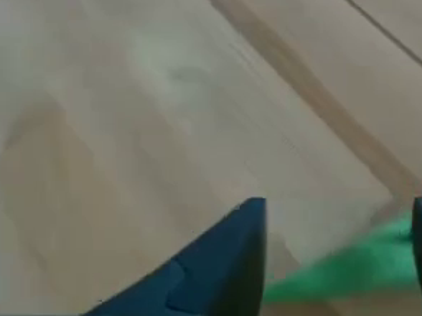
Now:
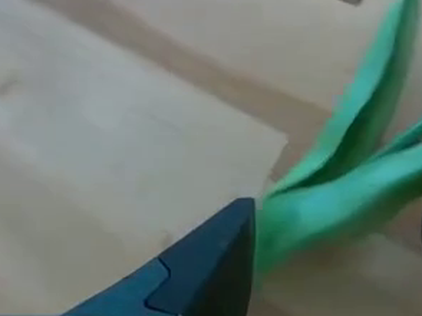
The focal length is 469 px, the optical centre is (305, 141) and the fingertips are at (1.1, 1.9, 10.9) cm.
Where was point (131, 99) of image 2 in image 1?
[277, 122]
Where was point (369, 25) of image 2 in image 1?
out of view
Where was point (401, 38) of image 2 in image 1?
out of view
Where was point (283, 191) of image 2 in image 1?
[385, 241]
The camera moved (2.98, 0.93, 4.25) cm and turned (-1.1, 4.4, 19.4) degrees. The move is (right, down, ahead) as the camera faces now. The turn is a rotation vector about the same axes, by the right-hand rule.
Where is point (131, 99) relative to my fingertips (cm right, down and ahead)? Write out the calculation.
Match in image 1: (277, 122)
Lens distortion: small
Corrected for the turn = (277, 122) rotated by (1.1, -4.4, -19.4) degrees = (235, 130)
Disparity in x = 235 - 131 = 104 px
Pixels from centre = 235 - 305 = -70 px
Depth = (focal length * move right - pixels from centre * move ahead) / disparity = (469 * 2.98 - (-70) * 4.25) / 104 = (1397.62 - (-297.5)) / 104 = 1695.12 / 104 = 16.3 cm
Right of the camera = (x - centre x) * depth / focal length = (131 - 305) * 16.3 / 469 = -6.0 cm
Down from the camera = (y - centre y) * depth / focal length = (99 - 141) * 16.3 / 469 = -1.5 cm
From the fingertips = (right, down, depth) - fingertips = (-6.0, -1.5, 16.3) - (1.1, 1.9, 10.9) = (-7.1, -3.4, 5.4) cm
Between the fingers? no
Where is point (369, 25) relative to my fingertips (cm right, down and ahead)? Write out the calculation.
Match in image 1: out of view, so can't triangulate
Depth by eye ≈ 14.2 cm
Right of the camera = (x - centre x) * depth / focal length = (369 - 305) * 14.2 / 469 = 1.9 cm
Down from the camera = (y - centre y) * depth / focal length = (25 - 141) * 14.2 / 469 = -3.5 cm
From the fingertips = (right, down, depth) - fingertips = (1.9, -3.5, 14.2) - (1.1, 1.9, 10.9) = (0.8, -5.4, 3.3) cm
Between the fingers? no
